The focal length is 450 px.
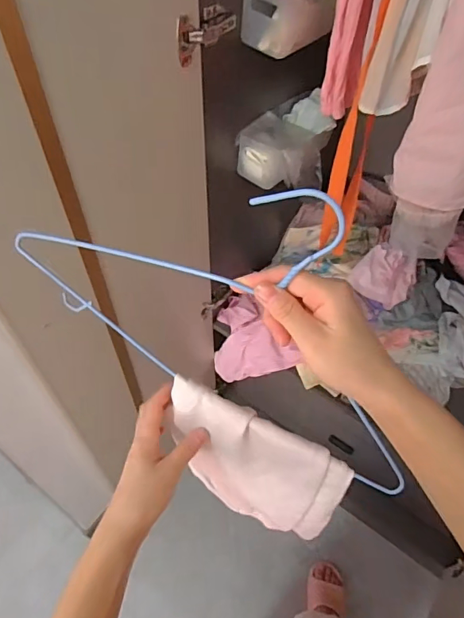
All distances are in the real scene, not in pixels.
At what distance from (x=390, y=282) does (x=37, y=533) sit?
4.223 ft

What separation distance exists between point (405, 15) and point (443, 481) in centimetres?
53.4

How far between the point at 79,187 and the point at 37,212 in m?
0.067

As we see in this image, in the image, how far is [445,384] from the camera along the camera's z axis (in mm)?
1057

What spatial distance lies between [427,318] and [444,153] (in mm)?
548

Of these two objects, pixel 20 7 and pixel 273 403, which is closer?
pixel 20 7

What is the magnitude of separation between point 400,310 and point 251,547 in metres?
0.844

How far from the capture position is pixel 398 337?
3.478ft

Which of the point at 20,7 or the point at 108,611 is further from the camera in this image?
the point at 20,7

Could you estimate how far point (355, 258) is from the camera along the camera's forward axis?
1.089 metres

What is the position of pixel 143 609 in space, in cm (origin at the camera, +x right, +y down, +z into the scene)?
(-24.5, 83.1, 123.1)

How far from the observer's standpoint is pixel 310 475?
46.0 cm

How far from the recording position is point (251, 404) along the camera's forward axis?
5.118ft

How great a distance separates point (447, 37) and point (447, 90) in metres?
0.059

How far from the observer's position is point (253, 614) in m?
1.253

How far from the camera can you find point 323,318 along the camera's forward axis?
12.90 inches

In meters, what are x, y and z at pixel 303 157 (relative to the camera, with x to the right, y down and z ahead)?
(0.134, -0.286, 0.853)

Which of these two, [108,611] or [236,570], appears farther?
[236,570]

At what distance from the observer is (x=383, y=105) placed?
25.20 inches

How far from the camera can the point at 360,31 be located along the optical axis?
621mm

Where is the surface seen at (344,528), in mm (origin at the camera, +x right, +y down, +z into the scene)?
(336, 657, 1348)

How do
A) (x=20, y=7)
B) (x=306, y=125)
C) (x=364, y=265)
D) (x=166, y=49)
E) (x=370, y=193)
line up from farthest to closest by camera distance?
(x=370, y=193), (x=364, y=265), (x=306, y=125), (x=166, y=49), (x=20, y=7)

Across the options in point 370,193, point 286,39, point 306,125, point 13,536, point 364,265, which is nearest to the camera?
point 286,39
